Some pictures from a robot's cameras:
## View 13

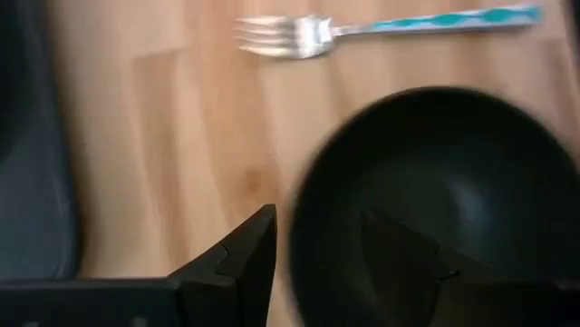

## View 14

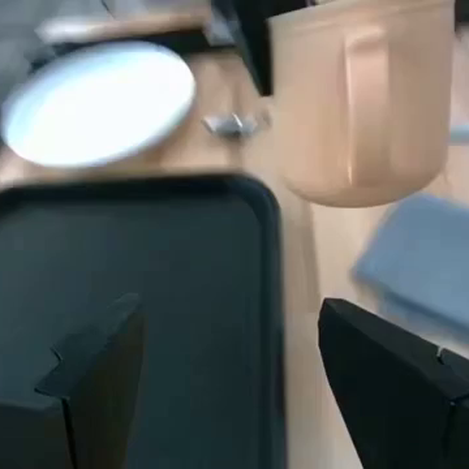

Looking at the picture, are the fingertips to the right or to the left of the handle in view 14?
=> Left.
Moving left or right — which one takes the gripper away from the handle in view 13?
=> Left.
